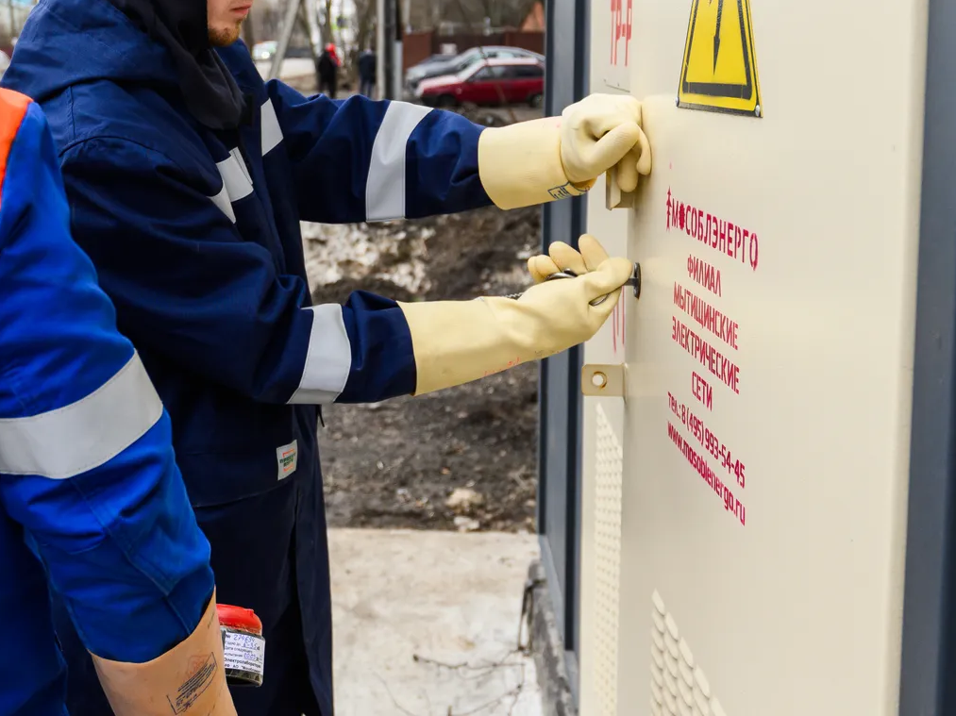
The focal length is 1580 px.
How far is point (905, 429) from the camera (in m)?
1.02
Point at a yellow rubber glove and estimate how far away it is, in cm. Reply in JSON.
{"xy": [512, 323], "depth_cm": 174.8}
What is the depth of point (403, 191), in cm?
207.6
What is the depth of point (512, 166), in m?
1.93
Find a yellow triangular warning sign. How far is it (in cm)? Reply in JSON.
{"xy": [722, 6], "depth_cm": 134.7}
